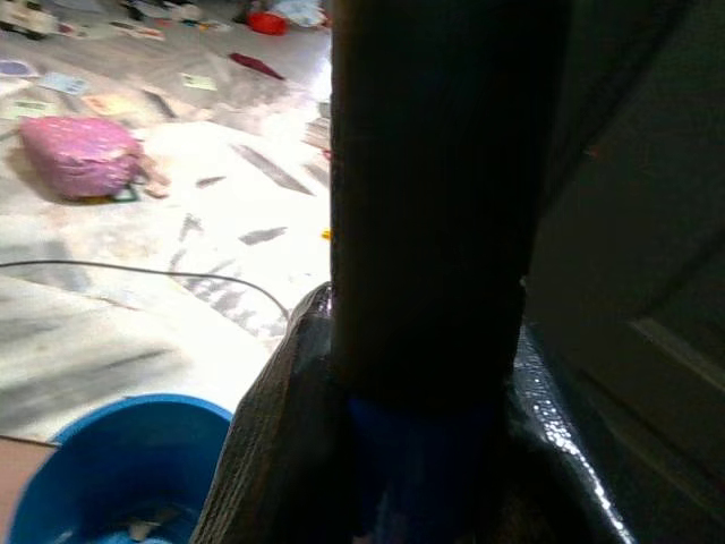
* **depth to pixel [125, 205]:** 120.8 centimeters
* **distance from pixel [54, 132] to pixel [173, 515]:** 95.7 centimeters
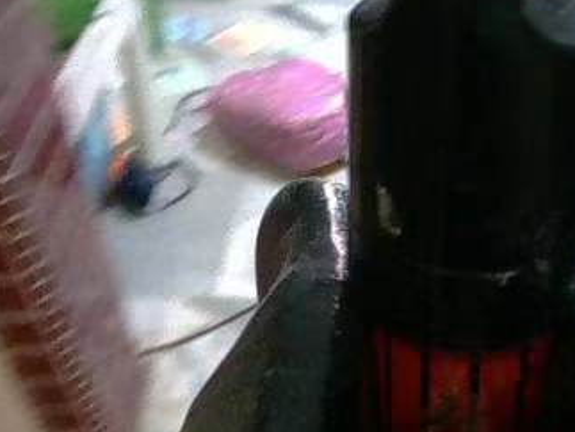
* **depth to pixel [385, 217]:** 6.5 centimeters
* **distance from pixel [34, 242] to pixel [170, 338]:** 42.3 centimeters
